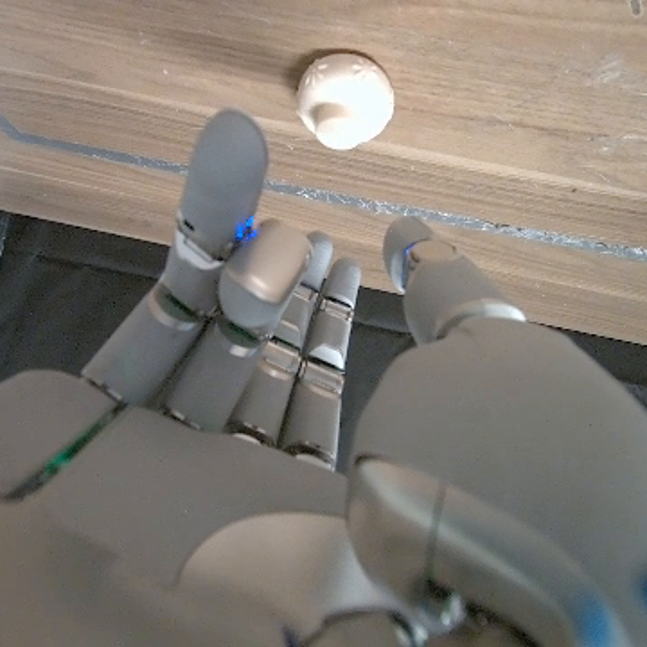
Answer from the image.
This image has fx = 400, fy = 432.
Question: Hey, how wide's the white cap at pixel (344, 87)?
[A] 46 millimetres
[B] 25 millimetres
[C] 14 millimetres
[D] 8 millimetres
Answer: [A]

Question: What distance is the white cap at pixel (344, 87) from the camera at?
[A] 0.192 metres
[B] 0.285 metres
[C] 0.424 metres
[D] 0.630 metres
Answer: [A]

